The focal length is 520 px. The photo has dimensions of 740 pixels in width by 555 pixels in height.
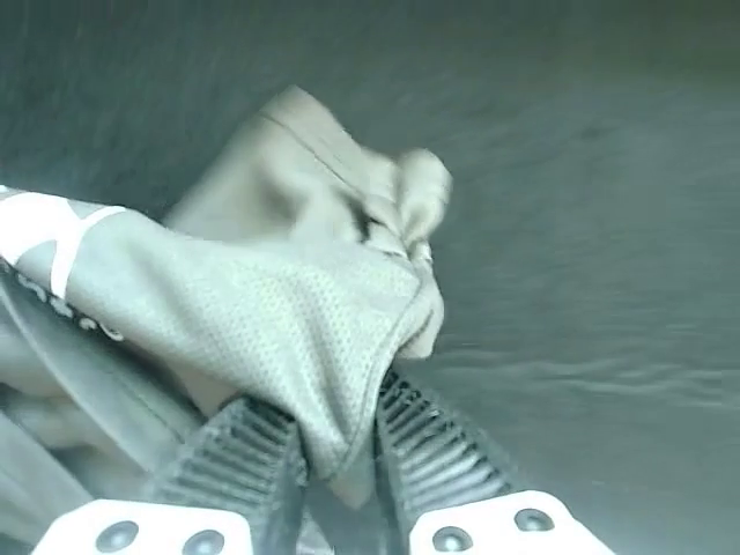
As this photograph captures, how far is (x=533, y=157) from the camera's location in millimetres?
221

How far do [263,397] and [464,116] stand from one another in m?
0.160

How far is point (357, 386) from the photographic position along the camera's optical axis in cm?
10.3

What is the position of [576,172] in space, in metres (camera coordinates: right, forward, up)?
(0.082, 0.222, 0.045)

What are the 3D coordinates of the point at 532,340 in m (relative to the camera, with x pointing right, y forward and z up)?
(0.062, 0.216, -0.026)

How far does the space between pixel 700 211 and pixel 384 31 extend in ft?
0.507

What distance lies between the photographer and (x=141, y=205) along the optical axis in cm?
20.8

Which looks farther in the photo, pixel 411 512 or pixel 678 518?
pixel 678 518

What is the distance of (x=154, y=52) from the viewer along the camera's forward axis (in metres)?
0.212

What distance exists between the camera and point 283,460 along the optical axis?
0.091 meters

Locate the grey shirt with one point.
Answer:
(265, 313)

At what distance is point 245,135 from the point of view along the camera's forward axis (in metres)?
0.213

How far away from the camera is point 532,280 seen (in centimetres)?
21.8

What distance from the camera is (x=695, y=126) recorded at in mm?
226

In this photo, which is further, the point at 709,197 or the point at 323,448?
the point at 709,197

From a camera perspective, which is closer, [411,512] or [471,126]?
[411,512]

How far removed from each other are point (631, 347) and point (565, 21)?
0.142m

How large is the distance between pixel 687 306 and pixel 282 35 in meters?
0.204
